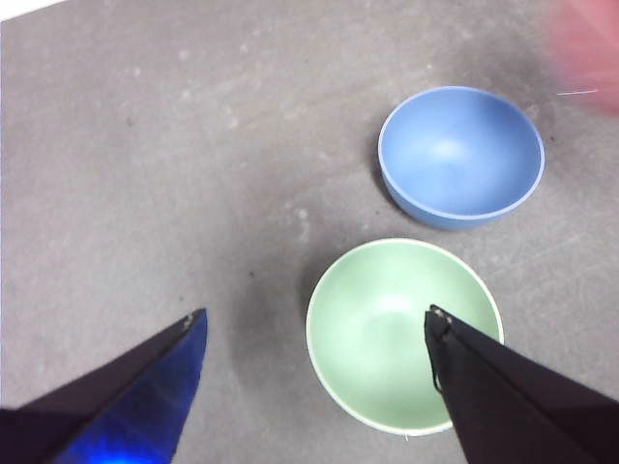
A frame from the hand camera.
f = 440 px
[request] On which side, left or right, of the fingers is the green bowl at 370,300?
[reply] right
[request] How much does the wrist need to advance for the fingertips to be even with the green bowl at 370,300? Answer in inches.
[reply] 9.8 inches
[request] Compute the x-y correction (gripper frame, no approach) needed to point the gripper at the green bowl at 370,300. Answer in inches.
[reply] 2.0 inches right, 5.2 inches down
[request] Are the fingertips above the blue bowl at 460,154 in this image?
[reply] no
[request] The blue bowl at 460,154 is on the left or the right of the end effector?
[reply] right
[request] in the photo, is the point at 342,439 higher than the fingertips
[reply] no
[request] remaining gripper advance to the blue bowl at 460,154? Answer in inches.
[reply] 14.4 inches
